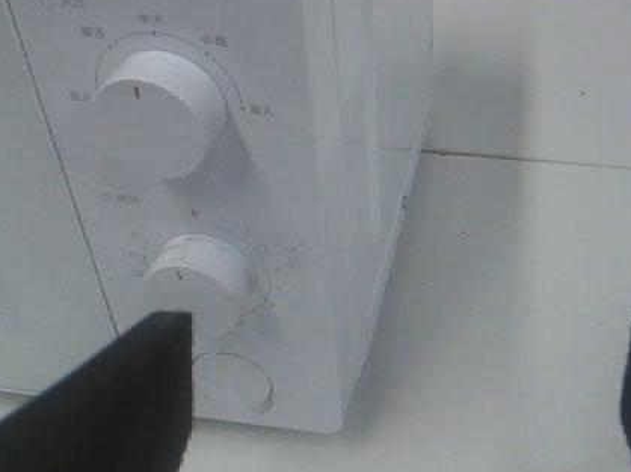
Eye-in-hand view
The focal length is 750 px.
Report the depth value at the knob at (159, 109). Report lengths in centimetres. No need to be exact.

22 cm.

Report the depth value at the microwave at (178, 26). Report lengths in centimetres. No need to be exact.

23 cm.

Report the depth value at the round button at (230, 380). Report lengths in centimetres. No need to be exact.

32 cm.

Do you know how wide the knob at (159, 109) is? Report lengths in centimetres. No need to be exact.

3 cm.

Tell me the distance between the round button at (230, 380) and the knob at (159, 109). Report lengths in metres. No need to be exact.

0.14 m.

